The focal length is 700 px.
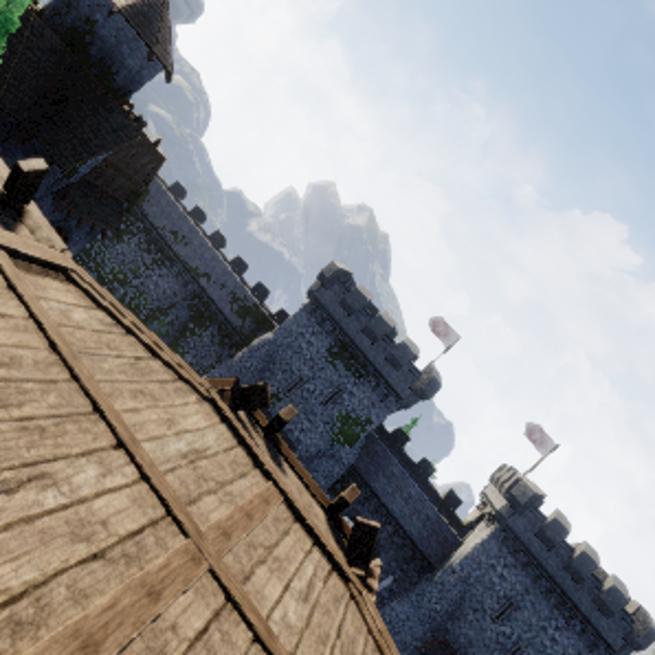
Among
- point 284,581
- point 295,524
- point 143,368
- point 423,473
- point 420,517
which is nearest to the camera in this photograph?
point 284,581

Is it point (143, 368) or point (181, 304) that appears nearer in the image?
point (143, 368)

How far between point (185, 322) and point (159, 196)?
1062 centimetres

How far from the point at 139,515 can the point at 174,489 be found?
0.81 m

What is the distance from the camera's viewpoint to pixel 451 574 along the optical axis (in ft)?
164

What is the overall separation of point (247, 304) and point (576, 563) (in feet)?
94.5

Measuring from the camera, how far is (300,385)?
5206cm

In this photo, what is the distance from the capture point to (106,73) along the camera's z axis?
2990cm

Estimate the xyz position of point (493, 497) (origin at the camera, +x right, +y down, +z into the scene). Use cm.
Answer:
(1232, 1204, 5510)

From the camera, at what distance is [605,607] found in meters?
48.1

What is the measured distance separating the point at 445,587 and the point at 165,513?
1887 inches

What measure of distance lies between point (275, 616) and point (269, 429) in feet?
12.1

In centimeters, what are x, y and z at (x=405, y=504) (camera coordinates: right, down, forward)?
(563, 1214, 5356)

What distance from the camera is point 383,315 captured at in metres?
51.1

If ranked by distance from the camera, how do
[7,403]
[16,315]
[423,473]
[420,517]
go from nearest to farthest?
[7,403] < [16,315] < [420,517] < [423,473]

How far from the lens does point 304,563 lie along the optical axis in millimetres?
7100

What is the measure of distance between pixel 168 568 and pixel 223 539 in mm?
1110

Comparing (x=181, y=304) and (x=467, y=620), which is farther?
(x=181, y=304)

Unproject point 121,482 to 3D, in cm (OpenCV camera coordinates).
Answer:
(-134, 96, 485)

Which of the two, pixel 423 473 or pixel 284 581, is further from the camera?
pixel 423 473

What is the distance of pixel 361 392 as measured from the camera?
169 feet

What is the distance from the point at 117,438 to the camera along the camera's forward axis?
5210 millimetres

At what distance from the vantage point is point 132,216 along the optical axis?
57.9m
